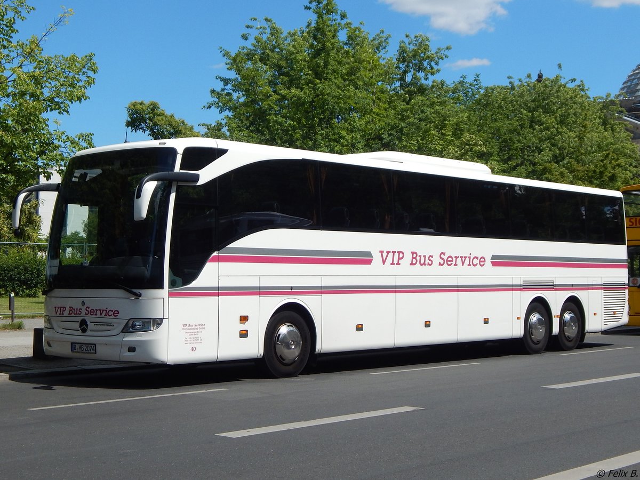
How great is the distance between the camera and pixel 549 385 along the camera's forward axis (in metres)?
12.0

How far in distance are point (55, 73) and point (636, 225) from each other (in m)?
17.7

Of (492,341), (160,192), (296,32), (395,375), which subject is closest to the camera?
(160,192)

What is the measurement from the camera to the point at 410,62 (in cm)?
5394

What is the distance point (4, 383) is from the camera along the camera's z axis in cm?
1215

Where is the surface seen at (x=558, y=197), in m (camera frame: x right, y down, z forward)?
(5.45, -0.97, 18.78)

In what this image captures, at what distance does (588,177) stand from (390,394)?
116 ft

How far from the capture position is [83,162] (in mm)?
12469

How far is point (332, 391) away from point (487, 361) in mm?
5912

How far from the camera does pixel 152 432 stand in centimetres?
806

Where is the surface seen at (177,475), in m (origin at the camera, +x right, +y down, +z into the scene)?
(-1.08, 1.78, 6.22)

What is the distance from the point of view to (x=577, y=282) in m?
19.1

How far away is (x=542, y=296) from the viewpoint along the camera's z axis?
18.2 meters

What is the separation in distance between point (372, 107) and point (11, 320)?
19958mm

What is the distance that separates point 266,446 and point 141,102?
68.5 meters

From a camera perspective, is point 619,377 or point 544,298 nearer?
point 619,377

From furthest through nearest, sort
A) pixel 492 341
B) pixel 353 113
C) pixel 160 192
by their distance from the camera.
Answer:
pixel 353 113, pixel 492 341, pixel 160 192

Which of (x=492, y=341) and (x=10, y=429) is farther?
(x=492, y=341)

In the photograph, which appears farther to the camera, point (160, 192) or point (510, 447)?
point (160, 192)

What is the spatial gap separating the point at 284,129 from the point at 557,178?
16742 mm

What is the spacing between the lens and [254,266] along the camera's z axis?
1247 centimetres

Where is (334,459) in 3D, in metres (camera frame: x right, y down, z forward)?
(0.12, 1.82, 6.83)

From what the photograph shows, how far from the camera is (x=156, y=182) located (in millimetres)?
11156
